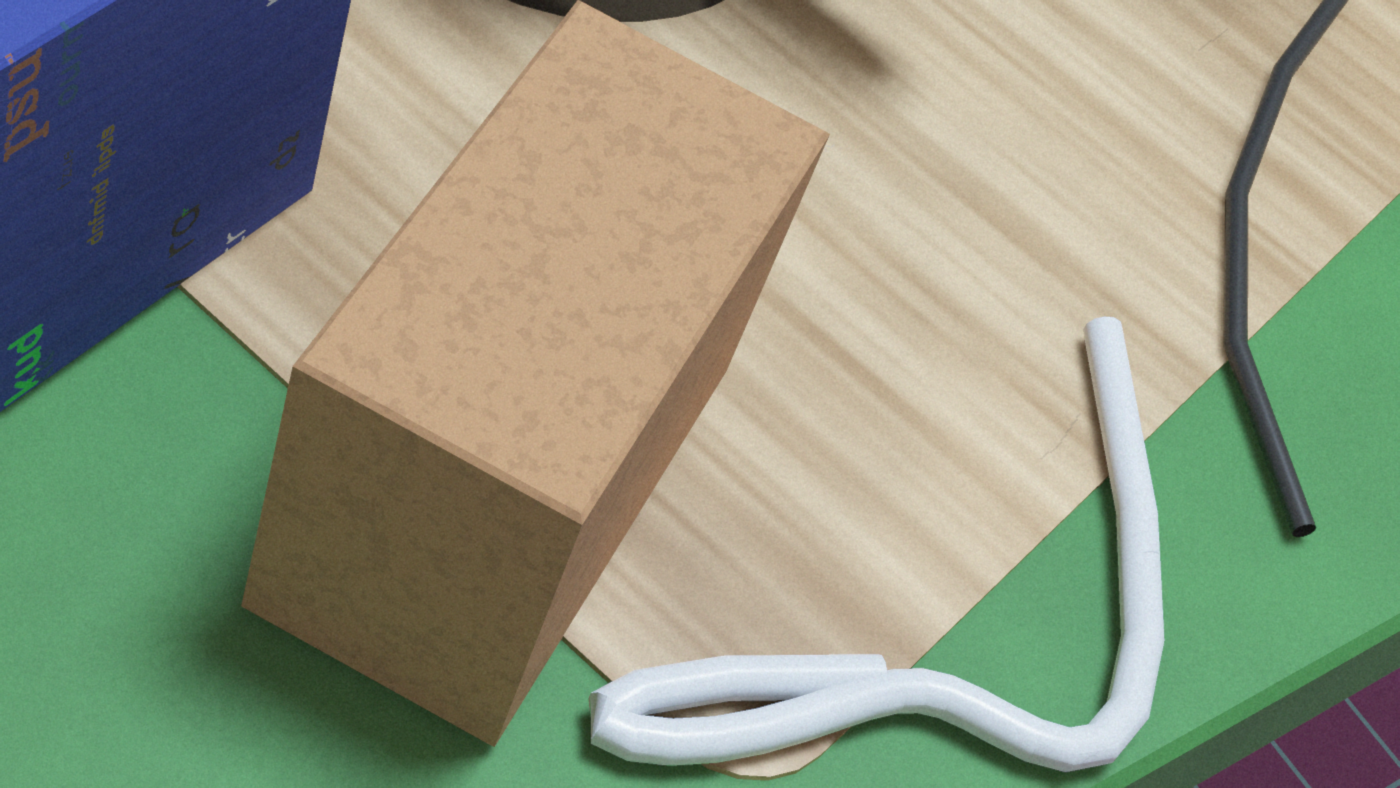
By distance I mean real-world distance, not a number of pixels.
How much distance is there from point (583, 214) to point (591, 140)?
1.3 centimetres

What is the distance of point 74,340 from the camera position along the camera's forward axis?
360 millimetres

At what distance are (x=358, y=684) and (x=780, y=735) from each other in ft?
0.190

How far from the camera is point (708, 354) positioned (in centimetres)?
34.6

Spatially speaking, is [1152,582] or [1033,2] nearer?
[1152,582]

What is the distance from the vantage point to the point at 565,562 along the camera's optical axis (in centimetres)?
30.8

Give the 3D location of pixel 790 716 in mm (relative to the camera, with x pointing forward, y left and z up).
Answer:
(352, -12, -44)

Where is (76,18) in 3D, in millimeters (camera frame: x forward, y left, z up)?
(304, 74, 45)

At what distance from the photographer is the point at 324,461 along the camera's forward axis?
0.315 metres

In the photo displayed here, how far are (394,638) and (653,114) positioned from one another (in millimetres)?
77

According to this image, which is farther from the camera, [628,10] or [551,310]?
[628,10]

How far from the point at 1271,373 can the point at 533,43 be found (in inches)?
5.25

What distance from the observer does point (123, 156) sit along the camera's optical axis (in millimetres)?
336

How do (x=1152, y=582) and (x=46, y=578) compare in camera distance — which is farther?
(x=1152, y=582)

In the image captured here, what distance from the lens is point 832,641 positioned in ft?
1.211

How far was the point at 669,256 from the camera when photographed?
0.328 m

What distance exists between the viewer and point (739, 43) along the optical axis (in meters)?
0.436
